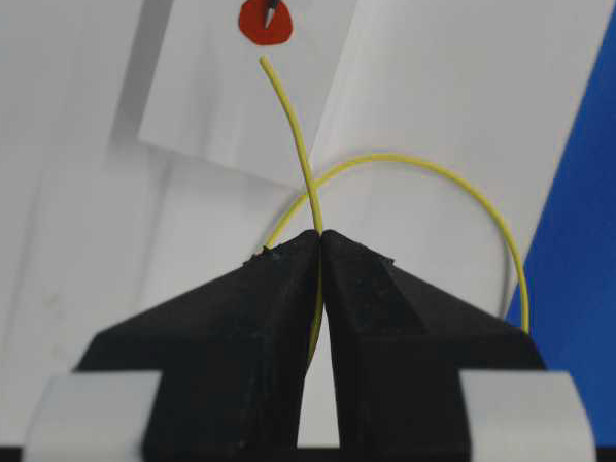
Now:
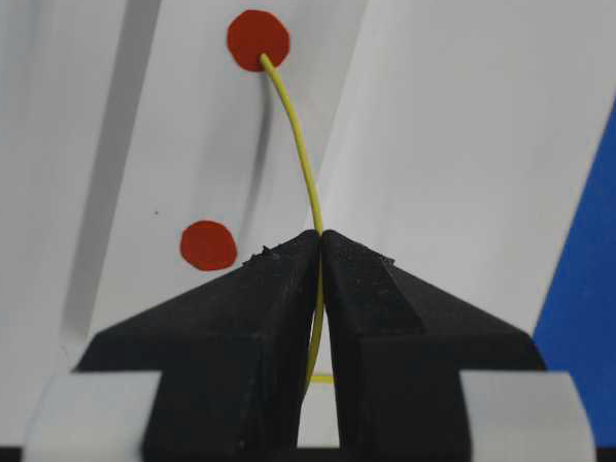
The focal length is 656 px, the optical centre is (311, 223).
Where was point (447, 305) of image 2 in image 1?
on the gripper
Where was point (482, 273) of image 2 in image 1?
[516, 77]
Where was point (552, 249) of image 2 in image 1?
[580, 57]
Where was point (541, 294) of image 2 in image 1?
[570, 101]
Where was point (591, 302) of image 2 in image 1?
[615, 121]
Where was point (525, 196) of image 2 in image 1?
[555, 4]
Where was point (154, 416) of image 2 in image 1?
on the gripper
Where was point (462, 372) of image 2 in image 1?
on the gripper
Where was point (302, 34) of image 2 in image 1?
out of view
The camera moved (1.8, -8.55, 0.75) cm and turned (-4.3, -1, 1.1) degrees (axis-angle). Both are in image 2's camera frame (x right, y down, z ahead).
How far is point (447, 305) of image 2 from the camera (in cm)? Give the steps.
Same point in image 1: it moves with the camera, so can't triangulate
Depth ≈ 9.4 cm
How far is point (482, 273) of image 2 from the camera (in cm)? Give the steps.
Same point in image 1: (516, 77)
Lens distortion: small
Corrected for the turn = (516, 77) rotated by (4.3, 1, -1.1) degrees = (530, 19)
Parallax in y = 19 - 273 = -254 px
Pixels from centre = 19 - 223 = -204 px
Depth = (focal length · move down - pixels from centre · move ahead) / parallax = (656 · (-8.55) - (-204) · 0.75) / (-254) = (-5608.8 - (-153)) / (-254) = -5455.8 / (-254) = 21.5 cm
